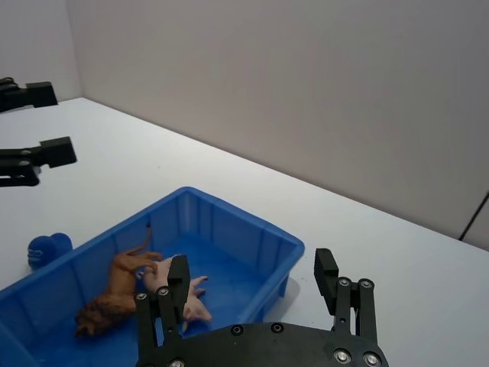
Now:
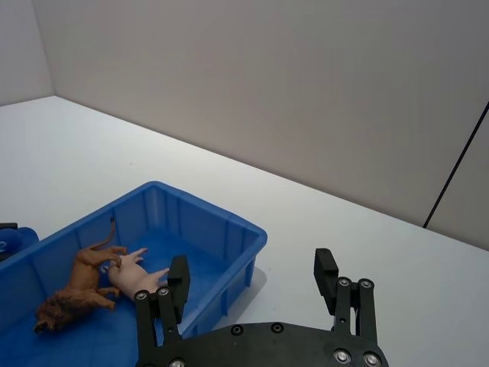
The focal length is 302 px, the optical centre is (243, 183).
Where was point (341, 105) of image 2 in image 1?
[376, 113]
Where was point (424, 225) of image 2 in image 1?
[460, 238]
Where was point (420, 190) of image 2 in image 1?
[459, 202]
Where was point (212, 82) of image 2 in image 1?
[241, 87]
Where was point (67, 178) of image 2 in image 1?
[98, 181]
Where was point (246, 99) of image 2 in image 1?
[276, 105]
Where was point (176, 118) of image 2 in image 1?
[204, 122]
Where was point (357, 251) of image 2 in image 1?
[392, 263]
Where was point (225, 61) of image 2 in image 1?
[256, 66]
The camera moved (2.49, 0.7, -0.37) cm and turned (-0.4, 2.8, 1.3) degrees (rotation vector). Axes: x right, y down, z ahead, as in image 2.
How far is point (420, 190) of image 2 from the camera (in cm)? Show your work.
Same point in image 1: (459, 202)
Lens distortion: small
With the camera's turn undone = (459, 202) rotated by (0.4, -2.8, -1.3) degrees = (438, 195)
Shift in x = 438 - 420 = 18 px
Pixels from centre = 438 - 243 = 195 px
Depth = (focal length × move right - pixels from centre × move ahead) / shift = (302 × 2.49 - 195 × (-0.37)) / 18 = (751.98 - (-72.15)) / 18 = 824.13 / 18 = 45.8 cm
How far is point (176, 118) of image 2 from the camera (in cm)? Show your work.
Same point in image 1: (204, 122)
Lens distortion: small
With the camera's turn undone = (204, 122) rotated by (0.4, -2.8, -1.3) degrees = (187, 120)
Shift in x = 187 - 176 = 11 px
Pixels from centre = 187 - 243 = -56 px
Depth = (focal length × move right - pixels from centre × move ahead) / shift = (302 × 2.49 - (-56) × (-0.37)) / 11 = (751.98 - 20.72) / 11 = 731.26 / 11 = 66.5 cm
